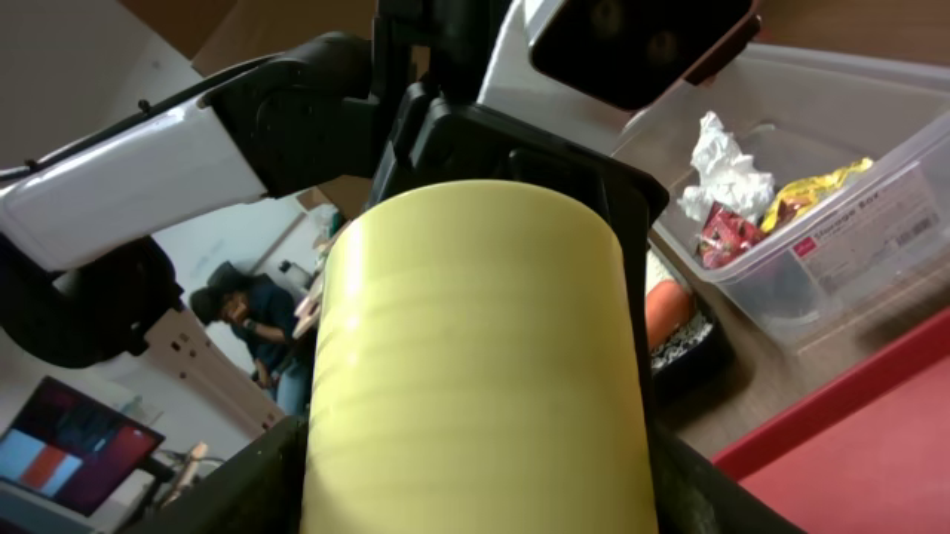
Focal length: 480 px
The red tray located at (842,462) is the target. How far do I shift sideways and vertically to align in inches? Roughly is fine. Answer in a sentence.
The sideways and vertical offset from the gripper's axis to the red tray is 9 inches to the right and 6 inches down.
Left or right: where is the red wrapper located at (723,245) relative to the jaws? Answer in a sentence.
Relative to the gripper, the red wrapper located at (723,245) is on the right.
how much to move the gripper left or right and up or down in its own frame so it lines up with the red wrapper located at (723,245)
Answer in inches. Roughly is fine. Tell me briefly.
You'd move 9 inches to the right and 3 inches down.
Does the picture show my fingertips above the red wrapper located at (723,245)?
No.
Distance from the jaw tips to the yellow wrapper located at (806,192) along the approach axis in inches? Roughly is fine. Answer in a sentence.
Along the tool axis, the yellow wrapper located at (806,192) sits beyond the tool tip by 12 inches.
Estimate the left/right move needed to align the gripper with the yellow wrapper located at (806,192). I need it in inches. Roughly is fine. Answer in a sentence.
Laterally, the yellow wrapper located at (806,192) lies away from the gripper tips by 10 inches to the right.
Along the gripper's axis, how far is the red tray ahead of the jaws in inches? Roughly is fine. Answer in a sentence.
For the fingertips to be even with the red tray, the arm must advance 5 inches.
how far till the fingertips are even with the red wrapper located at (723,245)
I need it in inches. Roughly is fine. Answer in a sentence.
In the gripper's forward direction, the gap from the tips to the red wrapper located at (723,245) measures 13 inches.
